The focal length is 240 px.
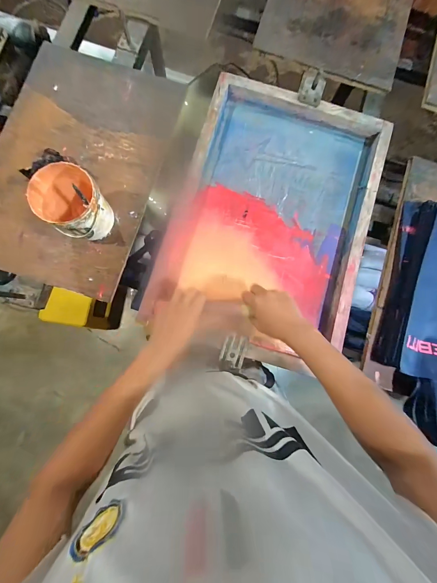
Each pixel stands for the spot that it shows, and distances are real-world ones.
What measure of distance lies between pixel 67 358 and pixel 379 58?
2.122m

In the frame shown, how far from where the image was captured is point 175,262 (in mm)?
570

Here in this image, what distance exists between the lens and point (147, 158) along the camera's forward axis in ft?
2.080

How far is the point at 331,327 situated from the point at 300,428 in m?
0.297

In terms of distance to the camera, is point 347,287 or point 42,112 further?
point 42,112

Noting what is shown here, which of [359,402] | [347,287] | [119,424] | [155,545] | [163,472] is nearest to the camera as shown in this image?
[155,545]

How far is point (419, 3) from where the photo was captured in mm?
1260

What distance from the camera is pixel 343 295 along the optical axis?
22.49 inches

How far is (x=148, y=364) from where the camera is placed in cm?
42.1

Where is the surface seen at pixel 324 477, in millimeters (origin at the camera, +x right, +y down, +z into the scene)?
(101, 177, 233)

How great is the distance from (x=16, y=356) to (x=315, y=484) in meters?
1.994

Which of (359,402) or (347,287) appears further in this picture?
(347,287)

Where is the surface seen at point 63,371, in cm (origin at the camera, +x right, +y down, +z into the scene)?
(-107.6, 55.6, 169.7)

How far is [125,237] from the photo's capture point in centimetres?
59.4

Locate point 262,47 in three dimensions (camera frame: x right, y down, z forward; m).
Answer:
(0.124, -0.687, 0.689)

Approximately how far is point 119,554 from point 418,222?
0.792 meters

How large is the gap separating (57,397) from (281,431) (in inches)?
75.84

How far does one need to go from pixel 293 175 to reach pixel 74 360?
177.6 cm

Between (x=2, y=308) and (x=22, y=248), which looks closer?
(x=22, y=248)

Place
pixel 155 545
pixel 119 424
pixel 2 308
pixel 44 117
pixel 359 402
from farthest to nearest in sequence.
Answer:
pixel 2 308 → pixel 44 117 → pixel 119 424 → pixel 359 402 → pixel 155 545

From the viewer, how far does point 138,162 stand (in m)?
0.629

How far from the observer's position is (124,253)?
23.38 inches

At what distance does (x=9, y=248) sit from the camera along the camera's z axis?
1.951 feet
